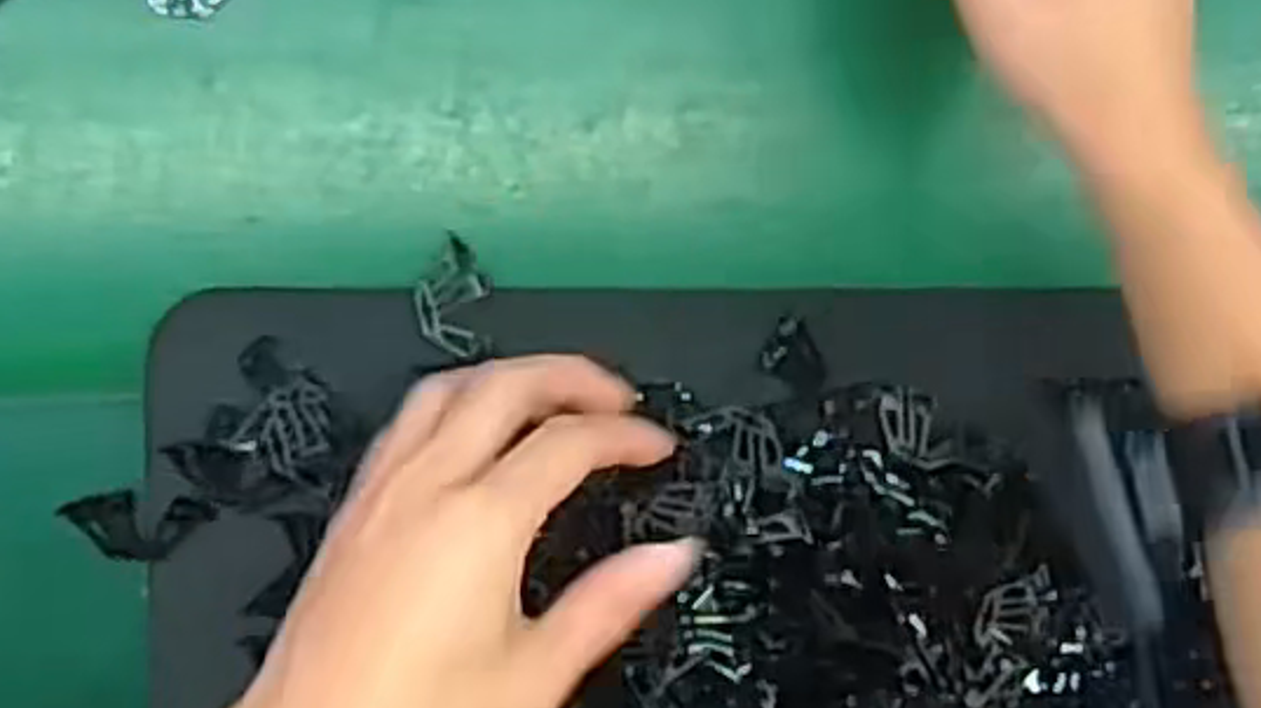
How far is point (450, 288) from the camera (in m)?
0.49
